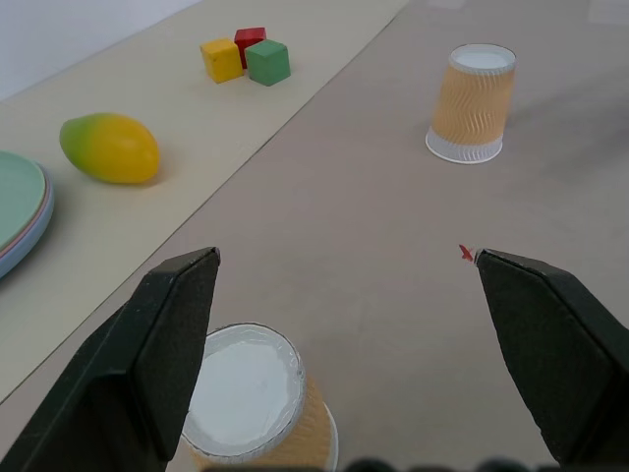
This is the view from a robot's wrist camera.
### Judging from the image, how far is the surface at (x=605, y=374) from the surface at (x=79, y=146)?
About 0.415 metres.

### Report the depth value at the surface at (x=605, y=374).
About 0.060 metres.

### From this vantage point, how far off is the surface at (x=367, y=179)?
About 0.358 metres.

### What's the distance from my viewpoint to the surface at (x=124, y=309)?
About 0.069 metres.

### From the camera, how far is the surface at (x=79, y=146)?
About 0.361 metres.

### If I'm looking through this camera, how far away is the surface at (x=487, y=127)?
About 0.337 metres.

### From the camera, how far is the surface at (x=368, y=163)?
About 0.373 metres.

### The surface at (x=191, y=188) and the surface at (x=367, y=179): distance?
About 0.166 metres.

